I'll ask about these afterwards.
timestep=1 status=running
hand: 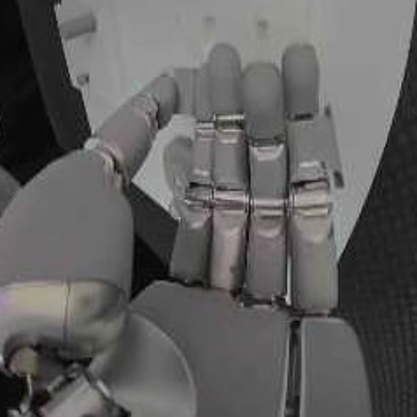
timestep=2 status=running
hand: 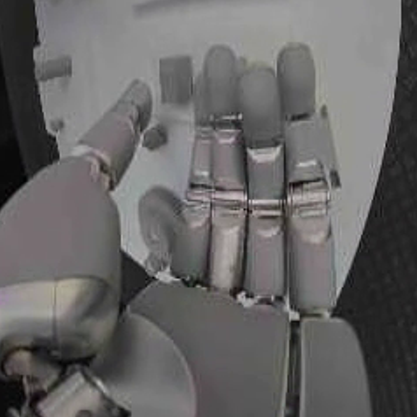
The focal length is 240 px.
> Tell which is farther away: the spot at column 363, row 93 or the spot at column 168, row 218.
The spot at column 168, row 218 is more distant.
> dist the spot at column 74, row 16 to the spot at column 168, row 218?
179 mm
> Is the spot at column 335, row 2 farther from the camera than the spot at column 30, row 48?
nope
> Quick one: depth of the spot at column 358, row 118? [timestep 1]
I'd estimate 117 mm.
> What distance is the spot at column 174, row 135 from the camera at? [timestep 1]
I'd estimate 215 mm.
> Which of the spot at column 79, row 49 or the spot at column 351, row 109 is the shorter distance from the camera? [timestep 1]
Pretty sure it's the spot at column 351, row 109.
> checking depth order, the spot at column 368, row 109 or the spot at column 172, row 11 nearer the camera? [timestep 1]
The spot at column 368, row 109 is closest.
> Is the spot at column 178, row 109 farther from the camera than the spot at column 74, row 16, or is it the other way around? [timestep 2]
The spot at column 74, row 16 is further.
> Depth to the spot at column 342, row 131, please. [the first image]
Looks like 127 mm.
